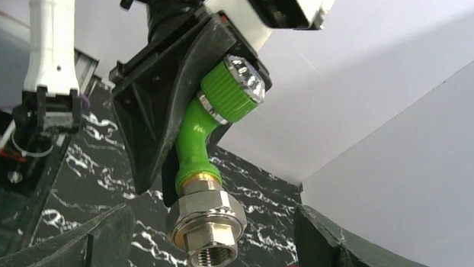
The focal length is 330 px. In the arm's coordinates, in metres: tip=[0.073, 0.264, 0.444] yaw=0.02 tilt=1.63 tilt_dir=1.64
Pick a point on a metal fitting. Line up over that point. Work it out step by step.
Metal fitting: pixel (207, 217)
Where the gripper would land: (189, 230)
Offset right in the picture ≈ 0.004 m
Offset up in the picture ≈ 0.005 m
Picture right, in the arm's axes = (cos(yaw), sin(yaw)) = (cos(0.02), sin(0.02)) = (1.000, 0.020)
Picture up, in the arm's axes = (-sin(yaw), cos(yaw)) = (-0.020, 1.000)
Move = offset right × picture right + offset up × picture up = 0.004 × (1.000, 0.020) + 0.005 × (-0.020, 1.000) = (0.004, 0.005) m
Goal = tip + move = (0.073, 0.264) + (0.004, 0.005) = (0.077, 0.269) m
Distance to move = √(0.004² + 0.005²) = 0.006 m
Already lined up (within 0.02 m)? 0.006 < 0.02, so yes
